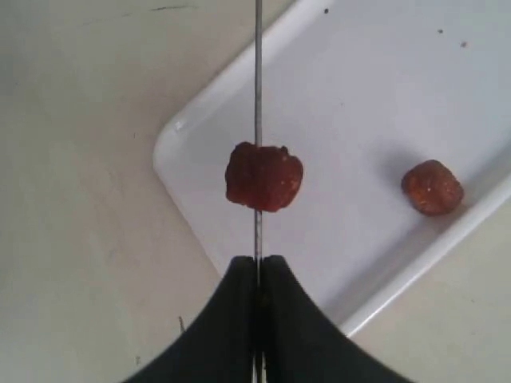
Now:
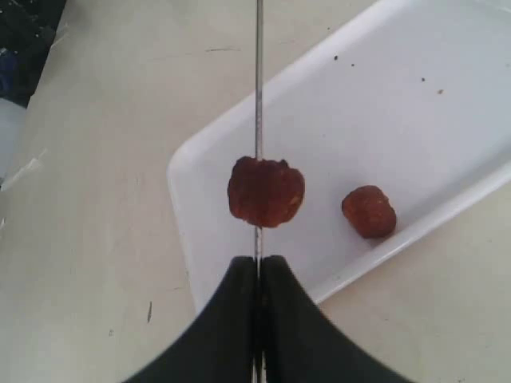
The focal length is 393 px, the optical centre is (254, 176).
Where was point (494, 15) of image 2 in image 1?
out of view
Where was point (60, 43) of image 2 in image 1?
out of view
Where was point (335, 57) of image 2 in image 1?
[326, 11]
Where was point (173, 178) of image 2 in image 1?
[162, 168]
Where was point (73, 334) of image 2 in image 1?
[86, 366]
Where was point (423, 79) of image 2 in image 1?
[440, 31]
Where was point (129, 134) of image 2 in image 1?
[80, 118]
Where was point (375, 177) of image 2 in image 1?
[417, 147]
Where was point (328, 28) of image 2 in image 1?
out of view
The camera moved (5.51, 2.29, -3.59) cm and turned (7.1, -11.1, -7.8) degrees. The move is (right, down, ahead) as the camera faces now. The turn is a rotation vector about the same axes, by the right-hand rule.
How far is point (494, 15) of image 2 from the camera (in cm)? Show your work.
Match in image 1: out of view, so can't triangulate
Depth by eye ≈ 25.3 cm
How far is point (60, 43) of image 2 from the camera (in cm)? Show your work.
Match in image 1: out of view, so can't triangulate
Depth by eye ≈ 100.4 cm
